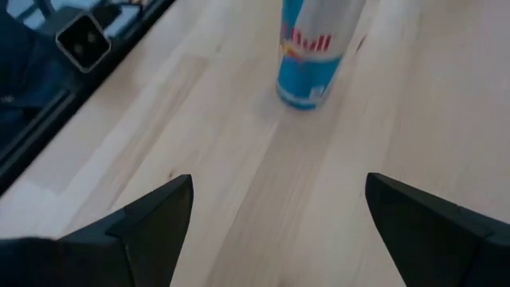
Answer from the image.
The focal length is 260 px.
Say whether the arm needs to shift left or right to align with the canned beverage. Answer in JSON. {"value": "right"}
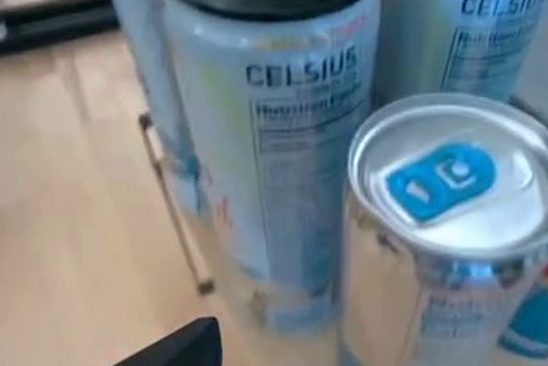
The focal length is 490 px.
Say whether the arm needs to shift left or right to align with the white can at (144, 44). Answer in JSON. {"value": "left"}
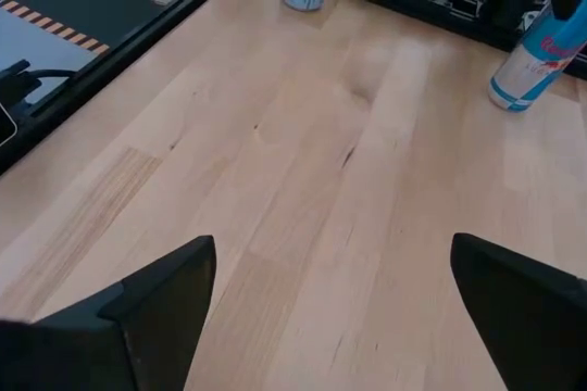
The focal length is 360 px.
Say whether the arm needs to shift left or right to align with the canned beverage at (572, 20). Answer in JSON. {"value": "right"}
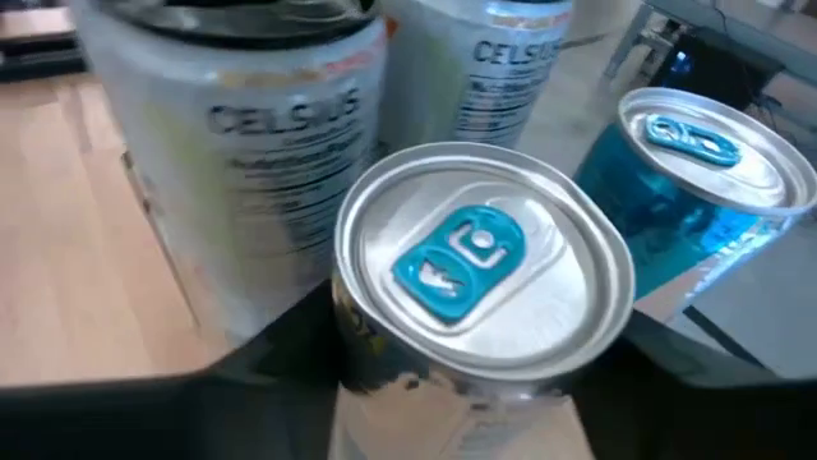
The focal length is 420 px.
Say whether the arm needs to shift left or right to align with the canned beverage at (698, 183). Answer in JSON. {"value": "right"}
